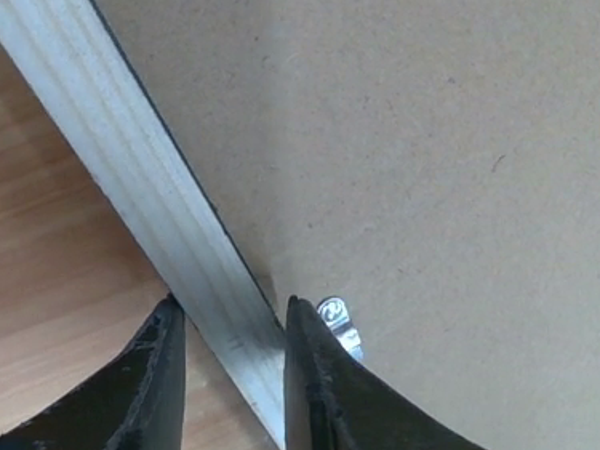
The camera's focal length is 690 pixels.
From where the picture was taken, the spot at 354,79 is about 0.145 m away.
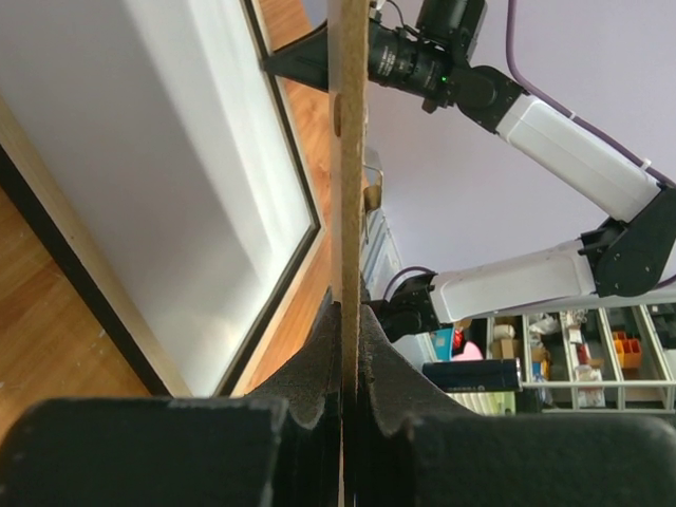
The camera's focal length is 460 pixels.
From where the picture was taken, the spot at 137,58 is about 0.388 m away.
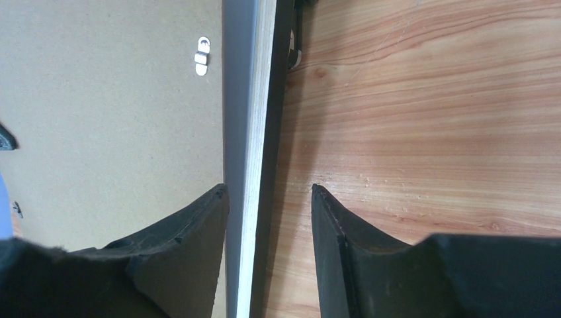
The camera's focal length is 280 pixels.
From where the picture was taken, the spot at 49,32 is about 0.258 m away.
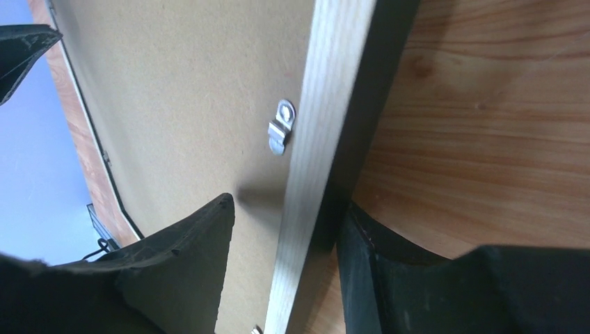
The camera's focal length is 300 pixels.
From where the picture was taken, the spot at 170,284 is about 0.075 m away.
